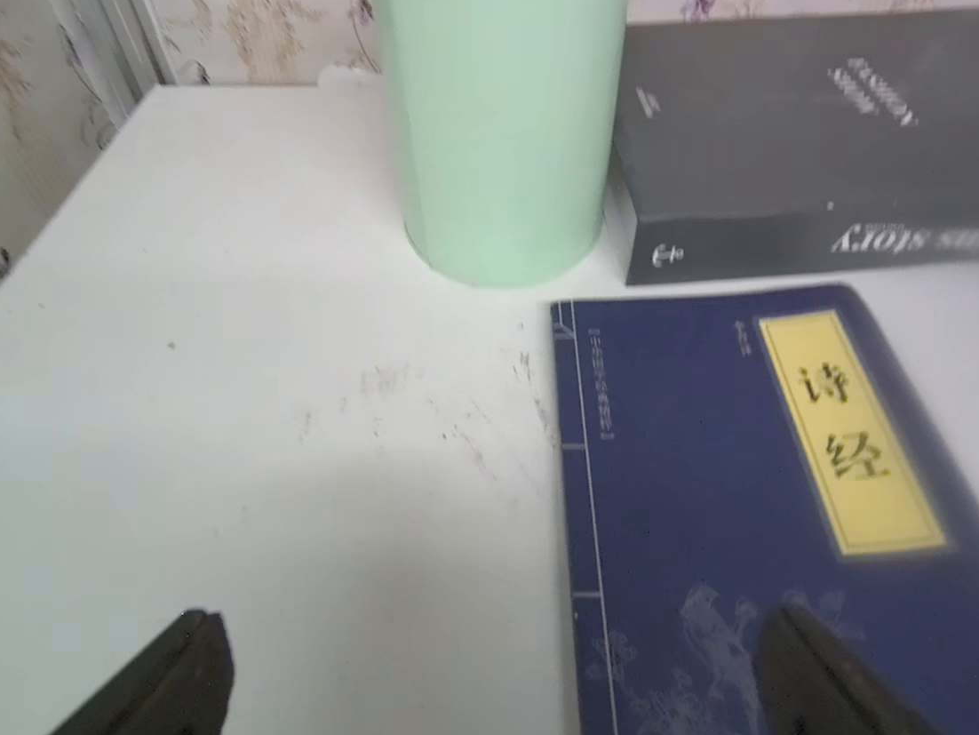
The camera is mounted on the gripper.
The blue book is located 146mm from the end effector's fingertips.
